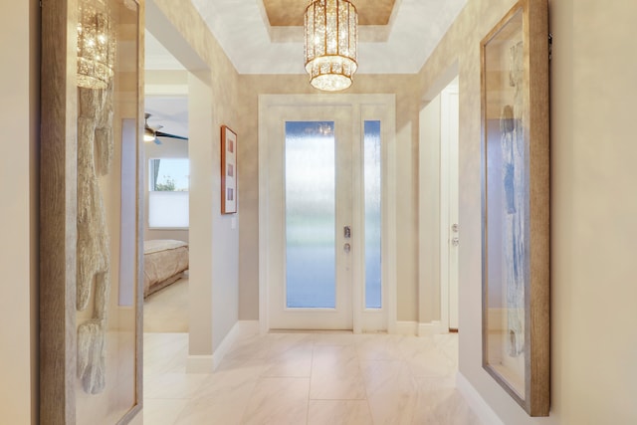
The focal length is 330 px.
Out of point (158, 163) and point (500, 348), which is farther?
point (158, 163)

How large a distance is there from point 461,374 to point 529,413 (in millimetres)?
952

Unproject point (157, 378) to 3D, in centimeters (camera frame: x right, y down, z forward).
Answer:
(-122, 126, 253)

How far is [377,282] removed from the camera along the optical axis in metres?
3.48

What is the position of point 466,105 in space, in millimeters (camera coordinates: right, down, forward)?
(996, -724, 2242)

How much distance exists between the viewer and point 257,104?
11.2 feet

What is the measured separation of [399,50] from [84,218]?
3007mm

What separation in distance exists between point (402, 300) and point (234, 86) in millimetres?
2721

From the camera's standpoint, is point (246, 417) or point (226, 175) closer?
point (246, 417)

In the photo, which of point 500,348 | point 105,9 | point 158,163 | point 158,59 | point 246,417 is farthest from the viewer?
point 158,163

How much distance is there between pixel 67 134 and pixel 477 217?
6.81 ft

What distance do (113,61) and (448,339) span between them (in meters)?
3.41

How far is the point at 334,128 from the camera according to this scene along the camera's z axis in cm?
347

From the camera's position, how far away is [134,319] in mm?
1456

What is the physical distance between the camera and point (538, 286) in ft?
4.66

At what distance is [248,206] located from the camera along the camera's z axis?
11.2 ft

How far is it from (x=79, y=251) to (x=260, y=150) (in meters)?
2.38

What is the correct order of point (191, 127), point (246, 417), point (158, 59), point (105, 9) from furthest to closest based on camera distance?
point (158, 59), point (191, 127), point (246, 417), point (105, 9)

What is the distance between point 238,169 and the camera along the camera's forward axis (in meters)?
3.39

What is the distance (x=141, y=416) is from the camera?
1.60 m

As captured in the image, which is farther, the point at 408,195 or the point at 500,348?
the point at 408,195

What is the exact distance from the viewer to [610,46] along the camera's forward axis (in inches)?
45.1

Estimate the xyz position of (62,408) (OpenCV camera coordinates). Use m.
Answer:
(-0.80, 0.61, 1.04)
